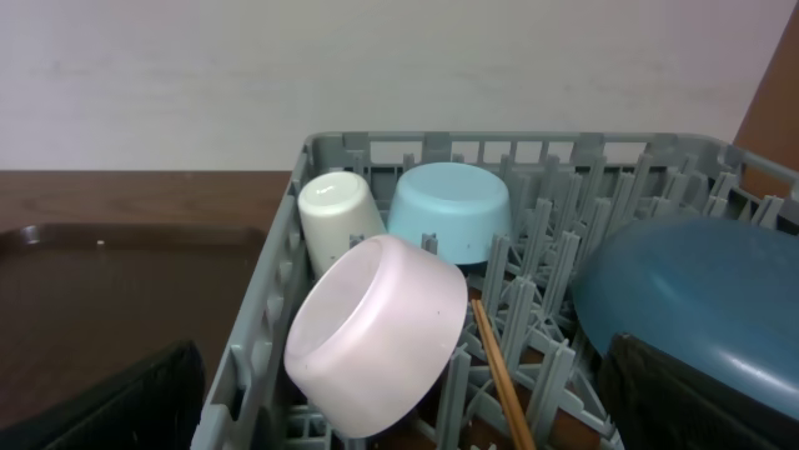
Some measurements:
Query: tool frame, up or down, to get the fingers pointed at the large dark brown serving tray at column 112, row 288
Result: Down
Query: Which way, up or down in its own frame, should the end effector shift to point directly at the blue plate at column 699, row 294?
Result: Down
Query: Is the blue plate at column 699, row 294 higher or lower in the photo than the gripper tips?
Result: Higher
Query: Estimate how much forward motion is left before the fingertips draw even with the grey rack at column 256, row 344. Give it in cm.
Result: About 9.2 centimetres
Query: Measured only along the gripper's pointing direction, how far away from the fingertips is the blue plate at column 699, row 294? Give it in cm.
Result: About 10.8 centimetres
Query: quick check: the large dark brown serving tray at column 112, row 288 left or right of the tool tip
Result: Left
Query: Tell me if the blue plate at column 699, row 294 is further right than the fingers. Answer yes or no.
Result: Yes
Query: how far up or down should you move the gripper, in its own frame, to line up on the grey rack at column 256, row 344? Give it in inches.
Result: 2.9 inches down
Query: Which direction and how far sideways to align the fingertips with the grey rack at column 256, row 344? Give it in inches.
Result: 2.9 inches left
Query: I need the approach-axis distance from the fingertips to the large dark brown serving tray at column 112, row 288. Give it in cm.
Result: About 23.9 centimetres
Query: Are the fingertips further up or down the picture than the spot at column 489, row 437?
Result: Up
